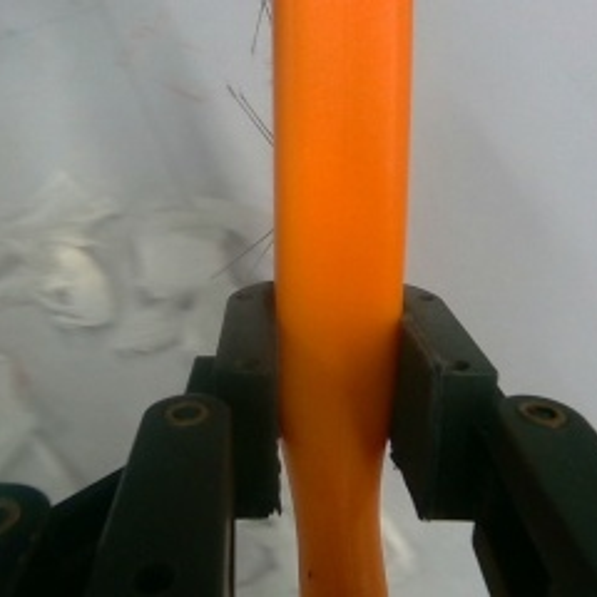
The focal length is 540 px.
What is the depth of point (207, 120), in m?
0.240
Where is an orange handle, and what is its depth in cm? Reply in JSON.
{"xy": [339, 38], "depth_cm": 8.0}
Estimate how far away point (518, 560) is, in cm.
6.5
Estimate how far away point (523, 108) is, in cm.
25.1
